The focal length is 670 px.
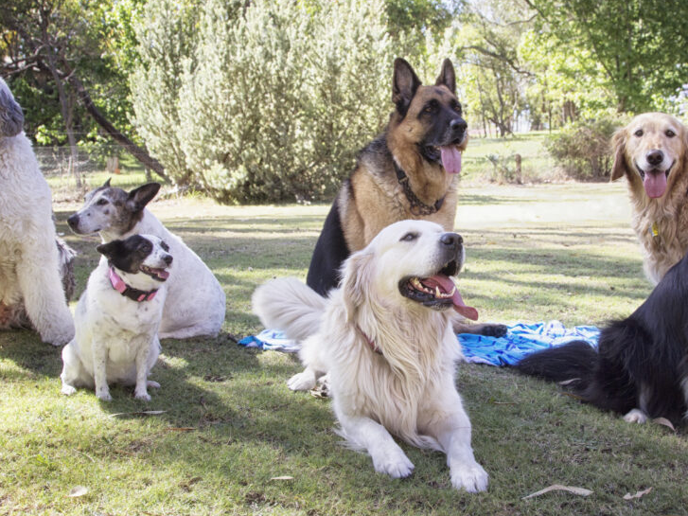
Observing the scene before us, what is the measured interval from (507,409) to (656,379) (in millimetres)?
813

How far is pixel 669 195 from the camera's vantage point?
4270 millimetres

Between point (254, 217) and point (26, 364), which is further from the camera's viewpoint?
point (254, 217)

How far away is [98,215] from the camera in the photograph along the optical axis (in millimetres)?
4600

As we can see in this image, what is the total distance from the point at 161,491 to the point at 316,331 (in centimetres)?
160

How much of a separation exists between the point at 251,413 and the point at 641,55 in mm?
27843

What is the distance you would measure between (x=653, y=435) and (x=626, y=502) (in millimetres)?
770

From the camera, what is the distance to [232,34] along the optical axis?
1692 cm

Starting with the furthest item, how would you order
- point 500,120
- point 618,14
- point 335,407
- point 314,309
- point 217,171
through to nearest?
point 500,120 → point 618,14 → point 217,171 → point 314,309 → point 335,407

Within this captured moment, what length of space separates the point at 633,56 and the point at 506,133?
36.9 meters

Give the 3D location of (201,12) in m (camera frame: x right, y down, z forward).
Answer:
(-4.11, -7.11, 19.68)

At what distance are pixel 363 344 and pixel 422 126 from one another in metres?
2.04

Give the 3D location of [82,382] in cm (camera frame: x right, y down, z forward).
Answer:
(-146, 70, 394)

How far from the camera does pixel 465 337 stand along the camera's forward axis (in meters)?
5.24

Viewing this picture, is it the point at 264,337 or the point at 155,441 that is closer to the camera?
the point at 155,441

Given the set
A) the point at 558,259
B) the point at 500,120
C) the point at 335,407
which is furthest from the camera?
the point at 500,120

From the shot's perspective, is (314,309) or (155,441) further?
(314,309)

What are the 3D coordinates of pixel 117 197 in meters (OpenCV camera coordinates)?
(-1.52, -0.41, 4.67)

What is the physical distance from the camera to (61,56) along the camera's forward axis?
22786mm

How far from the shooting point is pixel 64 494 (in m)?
2.73

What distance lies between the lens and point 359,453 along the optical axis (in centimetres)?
315

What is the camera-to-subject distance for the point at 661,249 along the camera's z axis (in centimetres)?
434

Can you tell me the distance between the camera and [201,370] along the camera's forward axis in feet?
14.3
